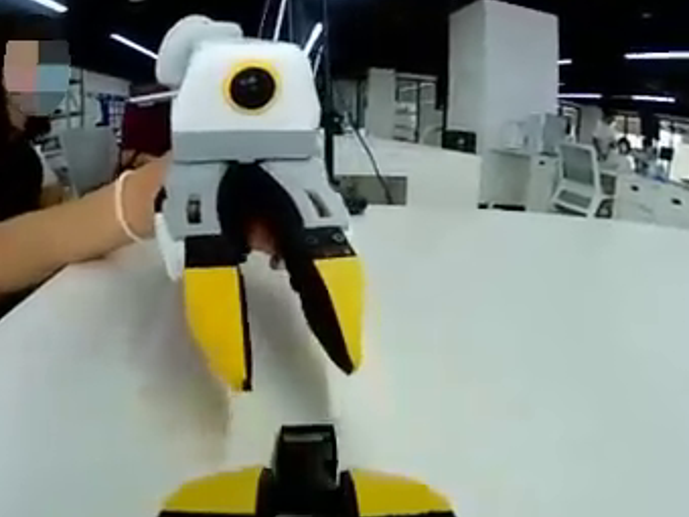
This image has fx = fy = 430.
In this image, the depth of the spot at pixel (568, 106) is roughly 526 cm.
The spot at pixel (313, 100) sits 21 cm from the camera.
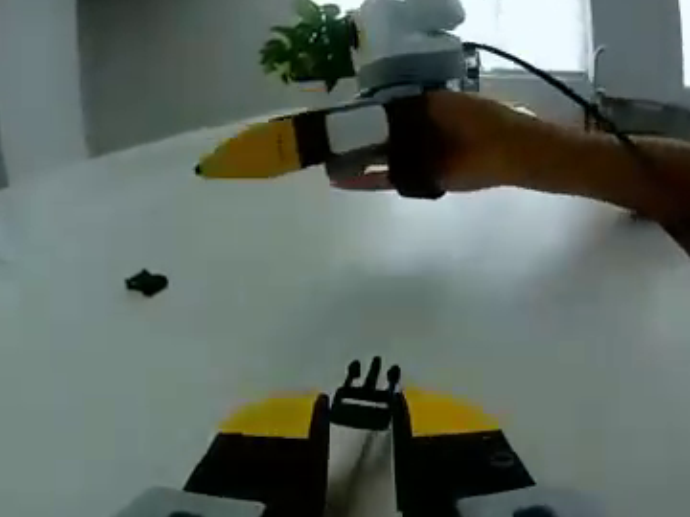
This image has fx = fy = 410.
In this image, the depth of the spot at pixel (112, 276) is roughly 27 cm.
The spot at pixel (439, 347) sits 19 cm from the camera.
